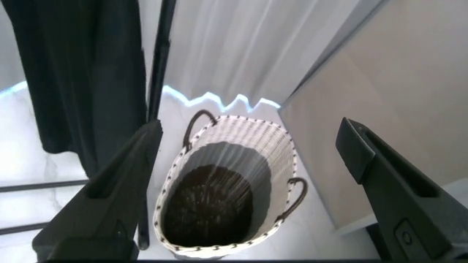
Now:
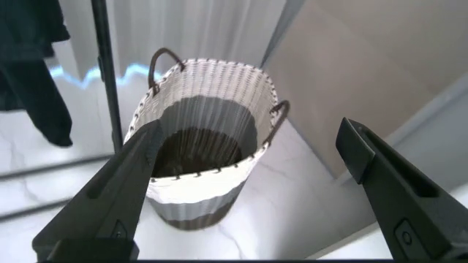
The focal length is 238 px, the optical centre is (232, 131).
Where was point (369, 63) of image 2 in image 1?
[390, 132]
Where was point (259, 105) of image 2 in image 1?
[277, 160]
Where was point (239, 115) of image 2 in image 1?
[257, 162]
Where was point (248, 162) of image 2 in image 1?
[261, 239]
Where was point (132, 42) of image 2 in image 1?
[169, 70]
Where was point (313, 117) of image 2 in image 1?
[326, 166]
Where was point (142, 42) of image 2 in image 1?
[178, 70]
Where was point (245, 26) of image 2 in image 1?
[276, 68]
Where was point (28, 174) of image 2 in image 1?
[58, 185]
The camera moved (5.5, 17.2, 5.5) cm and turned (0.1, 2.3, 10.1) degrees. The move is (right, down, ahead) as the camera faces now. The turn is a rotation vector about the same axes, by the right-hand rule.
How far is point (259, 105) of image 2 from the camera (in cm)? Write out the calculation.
Same point in image 1: (277, 160)
Lens distortion: small
Without the rotation = (277, 160) rotated by (-0.1, -2.3, -10.1) degrees = (272, 153)
Disparity in y = 153 - 105 = 48 px
Pixels from centre = 153 - 131 = 22 px
Depth = (focal length * move down - pixels from centre * move ahead) / disparity = (238 * 17.2 - 22 * 5.5) / 48 = (4093.6 - 121) / 48 = 3972.6 / 48 = 82.8 cm
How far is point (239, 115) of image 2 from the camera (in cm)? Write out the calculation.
Same point in image 1: (257, 162)
Lens distortion: small
Without the rotation = (257, 162) rotated by (-0.1, -2.3, -10.1) degrees = (252, 158)
Disparity in y = 158 - 115 = 43 px
Pixels from centre = 158 - 131 = 27 px
Depth = (focal length * move down - pixels from centre * move ahead) / disparity = (238 * 17.2 - 27 * 5.5) / 43 = (4093.6 - 148.5) / 43 = 3945.1 / 43 = 91.7 cm
